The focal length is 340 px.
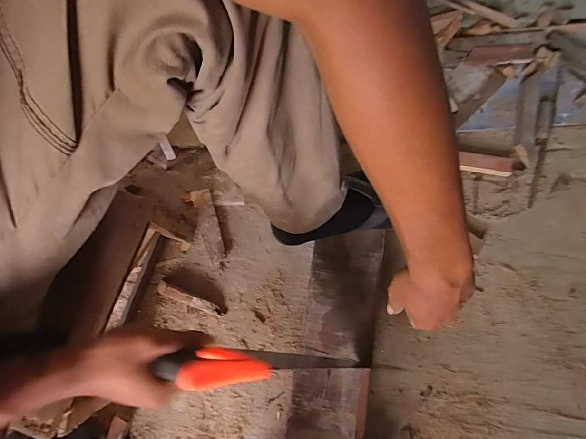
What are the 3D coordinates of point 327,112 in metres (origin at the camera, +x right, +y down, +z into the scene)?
(0.035, -0.106, 0.336)

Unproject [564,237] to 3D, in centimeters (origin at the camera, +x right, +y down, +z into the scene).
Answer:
(53.8, 3.6, 66.8)

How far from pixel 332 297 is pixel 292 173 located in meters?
0.268

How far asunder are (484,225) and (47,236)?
705 millimetres

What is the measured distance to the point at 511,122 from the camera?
0.724 metres

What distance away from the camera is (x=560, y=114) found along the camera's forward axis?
0.721 metres

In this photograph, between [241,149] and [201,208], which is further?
[201,208]

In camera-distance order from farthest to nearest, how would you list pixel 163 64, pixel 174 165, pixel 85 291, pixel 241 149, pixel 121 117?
pixel 174 165
pixel 85 291
pixel 241 149
pixel 121 117
pixel 163 64

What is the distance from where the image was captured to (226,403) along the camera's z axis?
24.02 inches

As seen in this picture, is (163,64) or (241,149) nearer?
(163,64)

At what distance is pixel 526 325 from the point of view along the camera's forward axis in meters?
0.632

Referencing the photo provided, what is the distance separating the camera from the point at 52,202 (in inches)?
9.96

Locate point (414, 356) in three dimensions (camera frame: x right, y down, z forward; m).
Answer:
(0.224, 0.253, 0.621)

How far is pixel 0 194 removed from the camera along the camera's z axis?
0.805ft

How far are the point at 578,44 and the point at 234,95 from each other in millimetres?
913

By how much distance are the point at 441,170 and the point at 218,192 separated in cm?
53.2

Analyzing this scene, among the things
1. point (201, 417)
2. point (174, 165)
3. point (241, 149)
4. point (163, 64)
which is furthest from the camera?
point (174, 165)

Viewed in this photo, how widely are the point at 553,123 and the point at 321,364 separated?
694 mm

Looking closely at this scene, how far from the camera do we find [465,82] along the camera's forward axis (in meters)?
0.736

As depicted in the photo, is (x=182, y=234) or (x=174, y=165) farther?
(x=174, y=165)

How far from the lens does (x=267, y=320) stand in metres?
0.639

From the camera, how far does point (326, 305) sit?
564 mm

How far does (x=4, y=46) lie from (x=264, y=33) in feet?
0.475
